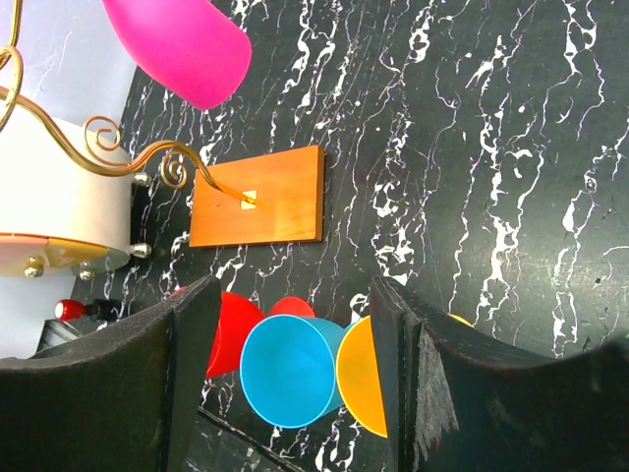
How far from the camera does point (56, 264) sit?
55.0cm

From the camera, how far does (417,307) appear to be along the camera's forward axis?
10.6 cm

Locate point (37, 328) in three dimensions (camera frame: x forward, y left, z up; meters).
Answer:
(0.732, 0.532, -0.171)

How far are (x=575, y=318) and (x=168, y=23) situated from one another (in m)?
0.418

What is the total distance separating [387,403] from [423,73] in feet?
1.399

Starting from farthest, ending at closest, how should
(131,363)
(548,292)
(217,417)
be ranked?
(217,417) > (548,292) > (131,363)

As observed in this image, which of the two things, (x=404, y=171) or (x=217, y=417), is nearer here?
(x=404, y=171)

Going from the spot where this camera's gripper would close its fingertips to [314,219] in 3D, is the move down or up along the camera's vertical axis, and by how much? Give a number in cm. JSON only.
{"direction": "up", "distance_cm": 4.1}

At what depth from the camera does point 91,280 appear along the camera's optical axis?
2.300 ft

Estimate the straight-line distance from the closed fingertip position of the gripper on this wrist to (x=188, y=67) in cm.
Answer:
24.6

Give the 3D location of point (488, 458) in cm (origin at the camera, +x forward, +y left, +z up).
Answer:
(6.1, -2.8, -3.5)

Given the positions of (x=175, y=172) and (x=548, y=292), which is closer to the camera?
(x=548, y=292)

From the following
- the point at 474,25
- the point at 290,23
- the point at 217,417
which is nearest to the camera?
the point at 474,25

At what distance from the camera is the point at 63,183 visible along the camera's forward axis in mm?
494

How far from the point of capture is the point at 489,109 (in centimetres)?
40.7

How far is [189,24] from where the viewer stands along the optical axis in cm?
29.7

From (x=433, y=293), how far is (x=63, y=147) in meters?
0.368

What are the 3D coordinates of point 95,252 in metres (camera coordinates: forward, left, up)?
(0.527, 0.301, -0.017)

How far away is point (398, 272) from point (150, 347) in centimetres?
36.6

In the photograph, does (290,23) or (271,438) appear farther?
(290,23)

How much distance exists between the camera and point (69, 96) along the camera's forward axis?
2.263 feet

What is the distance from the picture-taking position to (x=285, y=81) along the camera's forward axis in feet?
1.812

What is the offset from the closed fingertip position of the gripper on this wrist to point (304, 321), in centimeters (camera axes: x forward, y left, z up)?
(13.9, 0.0, -4.4)

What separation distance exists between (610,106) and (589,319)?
0.196 m

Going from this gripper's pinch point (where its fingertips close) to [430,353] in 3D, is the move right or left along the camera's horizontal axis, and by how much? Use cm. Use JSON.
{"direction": "right", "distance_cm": 3.2}

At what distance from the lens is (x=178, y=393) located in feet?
0.323

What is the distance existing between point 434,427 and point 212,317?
8.4 centimetres
